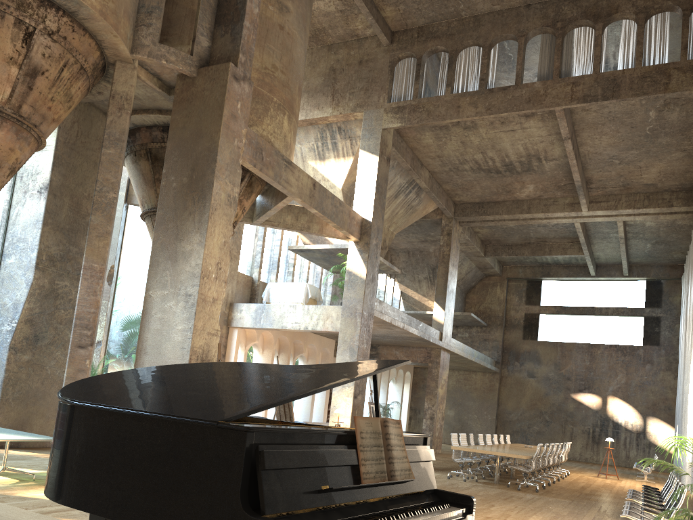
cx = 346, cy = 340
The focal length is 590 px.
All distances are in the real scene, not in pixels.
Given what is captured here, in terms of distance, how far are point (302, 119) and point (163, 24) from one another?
20.4 ft

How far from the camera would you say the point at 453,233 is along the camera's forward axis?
2241 cm

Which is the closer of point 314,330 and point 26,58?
point 26,58

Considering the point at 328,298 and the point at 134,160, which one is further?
the point at 328,298

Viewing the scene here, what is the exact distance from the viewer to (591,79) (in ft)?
44.6

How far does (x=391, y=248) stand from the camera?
27.5 metres

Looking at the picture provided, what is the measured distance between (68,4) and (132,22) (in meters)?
1.15

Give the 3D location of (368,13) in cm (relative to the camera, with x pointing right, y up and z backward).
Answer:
(55, 821, -1495)

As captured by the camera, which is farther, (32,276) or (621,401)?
(621,401)

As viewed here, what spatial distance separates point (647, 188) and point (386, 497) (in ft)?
66.3

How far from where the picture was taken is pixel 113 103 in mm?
9260

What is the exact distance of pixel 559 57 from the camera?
14.0 meters

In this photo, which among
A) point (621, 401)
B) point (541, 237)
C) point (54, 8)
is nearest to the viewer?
point (54, 8)

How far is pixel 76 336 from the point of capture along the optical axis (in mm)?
8861

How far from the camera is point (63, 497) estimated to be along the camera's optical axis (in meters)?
2.02

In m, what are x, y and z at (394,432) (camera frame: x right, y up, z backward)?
(0.19, -0.36, -2.33)

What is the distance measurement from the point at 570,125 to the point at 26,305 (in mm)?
13200

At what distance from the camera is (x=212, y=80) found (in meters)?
9.39

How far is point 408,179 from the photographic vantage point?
65.1 feet

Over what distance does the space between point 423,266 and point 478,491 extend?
17.5 metres

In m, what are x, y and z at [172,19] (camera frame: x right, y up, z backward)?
(-3.30, 6.08, -11.26)

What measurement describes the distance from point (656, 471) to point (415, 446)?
27960 millimetres

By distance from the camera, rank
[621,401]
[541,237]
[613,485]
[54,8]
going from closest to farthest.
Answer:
[54,8] → [613,485] → [541,237] → [621,401]
